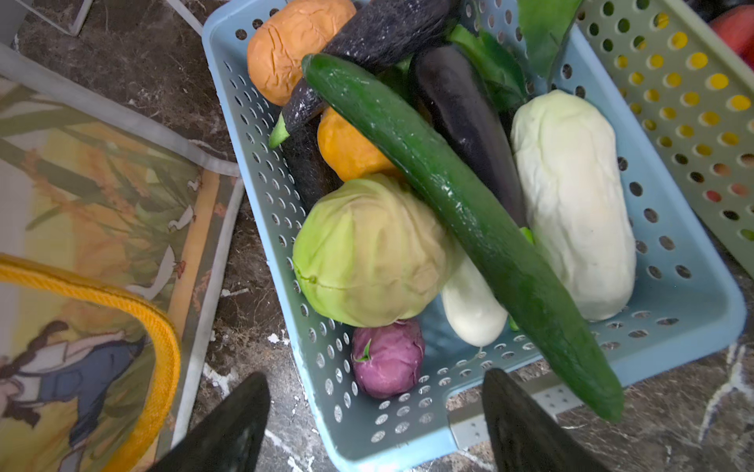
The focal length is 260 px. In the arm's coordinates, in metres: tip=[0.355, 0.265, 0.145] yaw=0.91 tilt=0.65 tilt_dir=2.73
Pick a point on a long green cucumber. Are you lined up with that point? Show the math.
Long green cucumber: at (527, 287)
Going straight down, the gripper lands at: (396, 338)
Gap right in the image ≈ 0.064 m
Gap up in the image ≈ 0.031 m
Image right, in the arm's axes = (cos(yaw), sin(yaw)) = (cos(0.91), sin(0.91)) = (0.614, 0.790)
Image up, in the arm's axes = (-sin(yaw), cos(yaw)) = (-0.790, 0.614)
Move = gap right * image right + gap up * image up = 0.064 * (0.614, 0.790) + 0.031 * (-0.790, 0.614) = (0.015, 0.070) m
Goal = tip + move = (0.355, 0.265) + (0.015, 0.070) = (0.370, 0.335) m
Length of the move = sqrt(0.015^2 + 0.070^2) = 0.072 m
Lined up (within 0.02 m)? 0.072 >= 0.02, so no
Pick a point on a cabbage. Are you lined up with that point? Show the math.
Cabbage: at (373, 248)
Going straight down, the gripper lands at: (396, 338)
Gap right in the image ≈ -0.005 m
Gap up in the image ≈ 0.049 m
Image right, in the arm's axes = (cos(yaw), sin(yaw)) = (cos(0.91), sin(0.91)) = (0.614, 0.790)
Image up, in the arm's axes = (-sin(yaw), cos(yaw)) = (-0.790, 0.614)
Move = gap right * image right + gap up * image up = -0.005 * (0.614, 0.790) + 0.049 * (-0.790, 0.614) = (-0.042, 0.026) m
Goal = tip + move = (0.355, 0.265) + (-0.042, 0.026) = (0.313, 0.291) m
Length of the move = sqrt((-0.042)^2 + 0.026^2) = 0.049 m
Lined up (within 0.02 m)? 0.049 >= 0.02, so no
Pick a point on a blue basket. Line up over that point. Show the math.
Blue basket: at (681, 318)
Going straight down, the gripper lands at: (396, 338)
Gap right in the image ≈ 0.146 m
Gap up in the image ≈ 0.016 m
Image right, in the arm's axes = (cos(yaw), sin(yaw)) = (cos(0.91), sin(0.91)) = (0.614, 0.790)
Image up, in the arm's axes = (-sin(yaw), cos(yaw)) = (-0.790, 0.614)
Move = gap right * image right + gap up * image up = 0.146 * (0.614, 0.790) + 0.016 * (-0.790, 0.614) = (0.077, 0.125) m
Goal = tip + move = (0.355, 0.265) + (0.077, 0.125) = (0.432, 0.390) m
Length of the move = sqrt(0.077^2 + 0.125^2) = 0.147 m
Lined up already (within 0.02 m)? 0.147 >= 0.02, so no
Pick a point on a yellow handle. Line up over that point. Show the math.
Yellow handle: at (169, 369)
Going straight down, the gripper lands at: (396, 338)
Gap right in the image ≈ -0.156 m
Gap up in the image ≈ -0.023 m
Image right, in the arm's axes = (cos(yaw), sin(yaw)) = (cos(0.91), sin(0.91)) = (0.614, 0.790)
Image up, in the arm's axes = (-sin(yaw), cos(yaw)) = (-0.790, 0.614)
Move = gap right * image right + gap up * image up = -0.156 * (0.614, 0.790) + (-0.023) * (-0.790, 0.614) = (-0.078, -0.137) m
Goal = tip + move = (0.355, 0.265) + (-0.078, -0.137) = (0.277, 0.128) m
Length of the move = sqrt((-0.078)^2 + (-0.137)^2) = 0.158 m
Lined up already (within 0.02 m)? 0.158 >= 0.02, so no
